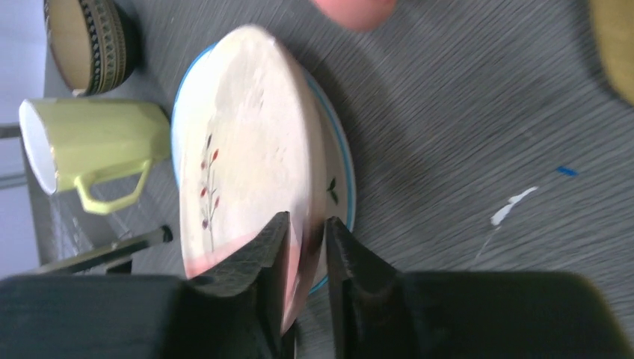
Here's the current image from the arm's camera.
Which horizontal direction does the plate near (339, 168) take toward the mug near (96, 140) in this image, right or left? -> left
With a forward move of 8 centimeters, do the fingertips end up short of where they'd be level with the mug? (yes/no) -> Yes
